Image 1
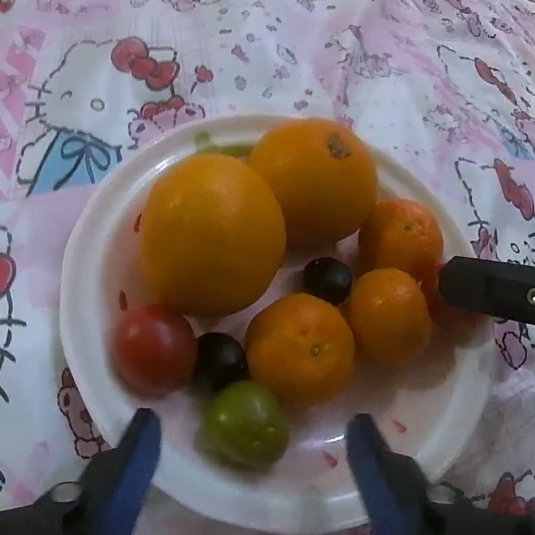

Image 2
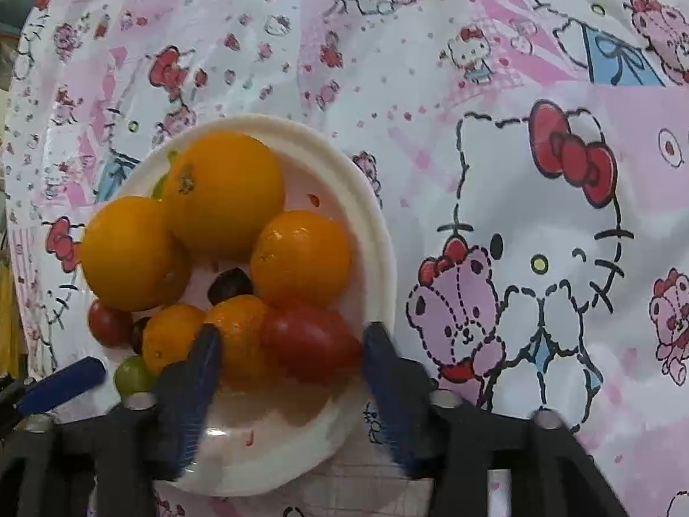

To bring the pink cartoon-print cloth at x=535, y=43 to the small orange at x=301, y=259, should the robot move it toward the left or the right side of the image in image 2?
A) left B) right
A
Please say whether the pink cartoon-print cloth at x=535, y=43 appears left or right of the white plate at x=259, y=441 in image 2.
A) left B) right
B
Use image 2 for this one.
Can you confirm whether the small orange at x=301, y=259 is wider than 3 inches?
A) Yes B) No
B
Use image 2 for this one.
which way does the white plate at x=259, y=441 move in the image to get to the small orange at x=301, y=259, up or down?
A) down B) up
B
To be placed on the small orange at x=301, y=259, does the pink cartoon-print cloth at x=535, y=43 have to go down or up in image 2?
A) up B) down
B
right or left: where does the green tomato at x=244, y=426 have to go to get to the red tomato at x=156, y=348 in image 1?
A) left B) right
A
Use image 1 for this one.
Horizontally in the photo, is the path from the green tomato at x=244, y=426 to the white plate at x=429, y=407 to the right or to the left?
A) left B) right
B
